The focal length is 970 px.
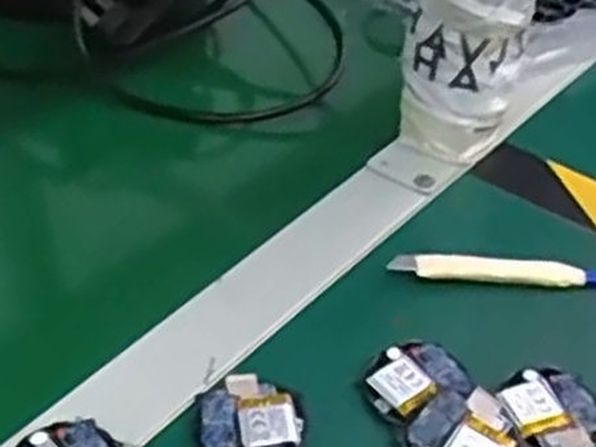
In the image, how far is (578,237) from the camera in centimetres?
48.4

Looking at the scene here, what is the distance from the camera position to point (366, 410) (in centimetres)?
38.5

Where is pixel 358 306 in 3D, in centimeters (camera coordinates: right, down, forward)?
(2.7, 3.7, 43.0)

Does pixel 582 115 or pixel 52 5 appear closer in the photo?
pixel 52 5

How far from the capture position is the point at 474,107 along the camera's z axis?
1.605 feet

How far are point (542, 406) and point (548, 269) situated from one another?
0.082m

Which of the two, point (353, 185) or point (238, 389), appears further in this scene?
point (353, 185)

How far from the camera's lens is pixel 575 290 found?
17.49 inches

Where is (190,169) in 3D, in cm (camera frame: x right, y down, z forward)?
(-8.2, -4.1, 73.8)

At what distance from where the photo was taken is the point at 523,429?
37.7 cm

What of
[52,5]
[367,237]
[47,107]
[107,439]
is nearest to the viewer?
[107,439]

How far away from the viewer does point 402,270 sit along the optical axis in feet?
1.453

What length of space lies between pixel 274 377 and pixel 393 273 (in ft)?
0.271

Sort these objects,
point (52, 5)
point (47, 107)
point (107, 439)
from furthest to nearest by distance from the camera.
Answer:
point (47, 107) > point (52, 5) > point (107, 439)

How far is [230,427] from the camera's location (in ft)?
1.219

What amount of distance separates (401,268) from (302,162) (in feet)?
0.949

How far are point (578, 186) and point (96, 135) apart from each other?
14.84 inches

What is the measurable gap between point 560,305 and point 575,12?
0.835 ft

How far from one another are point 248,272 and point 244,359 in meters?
0.066

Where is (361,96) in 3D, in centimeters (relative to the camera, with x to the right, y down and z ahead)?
(4.5, -9.0, 68.9)

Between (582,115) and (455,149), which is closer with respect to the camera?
(455,149)

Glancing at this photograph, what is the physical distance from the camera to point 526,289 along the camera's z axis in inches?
17.30

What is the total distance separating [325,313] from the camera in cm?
42.6
